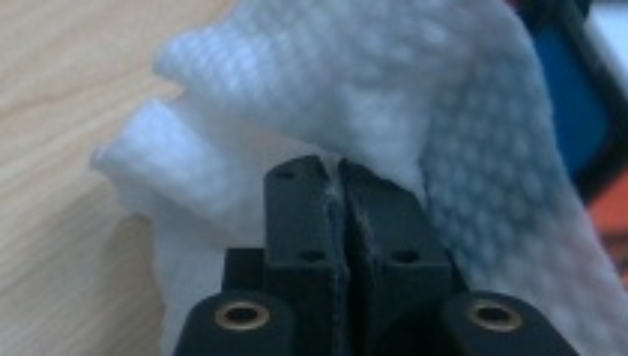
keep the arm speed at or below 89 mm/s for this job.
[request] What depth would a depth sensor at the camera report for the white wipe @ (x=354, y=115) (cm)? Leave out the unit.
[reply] 9.0
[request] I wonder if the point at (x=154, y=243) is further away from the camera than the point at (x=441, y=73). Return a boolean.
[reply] True
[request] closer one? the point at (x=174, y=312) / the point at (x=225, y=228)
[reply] point at (x=225, y=228)
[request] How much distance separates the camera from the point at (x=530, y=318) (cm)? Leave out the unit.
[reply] 7.0
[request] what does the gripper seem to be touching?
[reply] a crumpled white wipe
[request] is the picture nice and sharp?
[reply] no, it's pretty soft and blurry, with low detail overall.
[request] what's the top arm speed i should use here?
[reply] don't go over 89 mm/s.
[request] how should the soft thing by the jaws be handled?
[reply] pinch a raised fold gently and lift it slowly so it doesn't tear.
